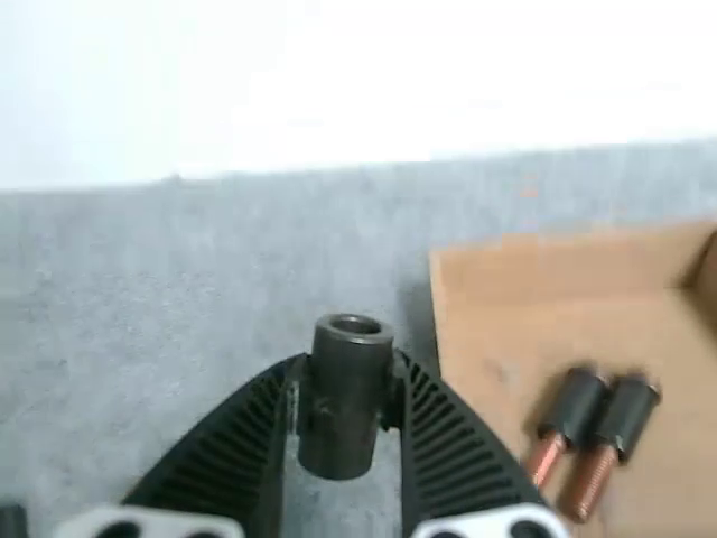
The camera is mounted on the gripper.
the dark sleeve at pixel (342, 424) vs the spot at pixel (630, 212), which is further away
the spot at pixel (630, 212)
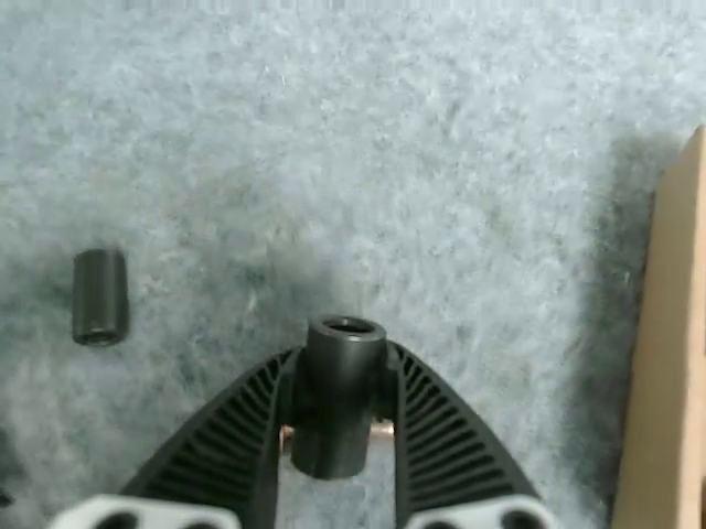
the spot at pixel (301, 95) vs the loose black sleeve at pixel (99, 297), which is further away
the spot at pixel (301, 95)
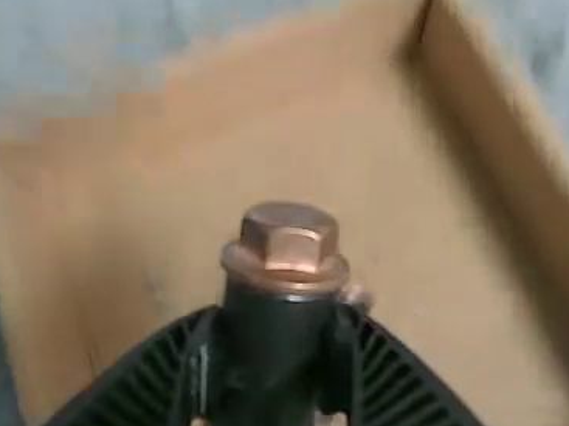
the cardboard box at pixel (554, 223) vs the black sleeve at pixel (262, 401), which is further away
the cardboard box
